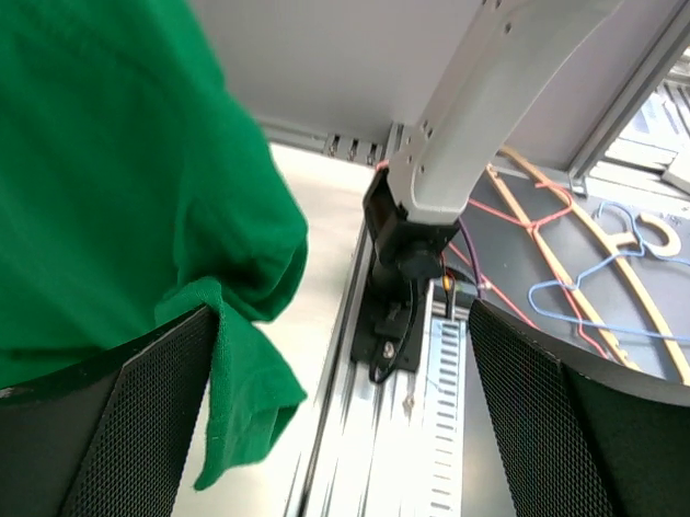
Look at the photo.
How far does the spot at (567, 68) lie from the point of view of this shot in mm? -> 558 millimeters
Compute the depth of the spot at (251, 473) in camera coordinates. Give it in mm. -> 351 millimeters
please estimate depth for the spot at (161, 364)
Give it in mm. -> 107 millimeters
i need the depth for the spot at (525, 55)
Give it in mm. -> 257 millimeters
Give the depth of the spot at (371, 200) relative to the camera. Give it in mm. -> 396 millimeters
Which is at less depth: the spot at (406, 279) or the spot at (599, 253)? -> The spot at (406, 279)
